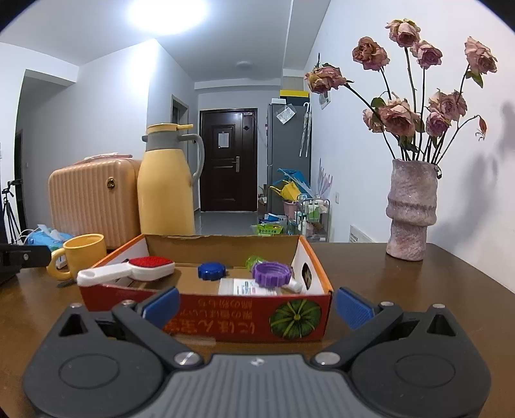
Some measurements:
If a tool must reach the yellow mug from the side not facing the purple cap @ (x=272, y=274), is that right or left, from the camera's view?
A) right
B) left
B
If a sideways scanning beam hits the yellow mug after the purple cap @ (x=272, y=274), is it travelling toward the left or right?
A) left
B) right
A
